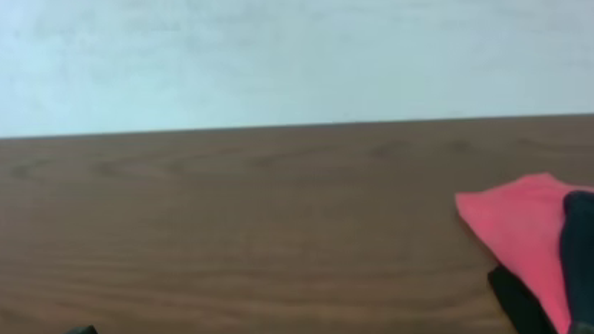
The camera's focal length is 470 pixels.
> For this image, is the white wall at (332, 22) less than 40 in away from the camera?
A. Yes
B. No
A.
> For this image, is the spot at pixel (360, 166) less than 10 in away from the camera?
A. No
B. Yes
A.
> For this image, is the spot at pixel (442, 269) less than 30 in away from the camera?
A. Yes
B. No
A.
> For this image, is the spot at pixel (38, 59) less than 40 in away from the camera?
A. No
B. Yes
B.
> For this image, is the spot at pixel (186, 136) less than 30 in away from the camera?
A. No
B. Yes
B.
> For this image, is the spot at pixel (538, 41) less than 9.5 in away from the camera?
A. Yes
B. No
B.
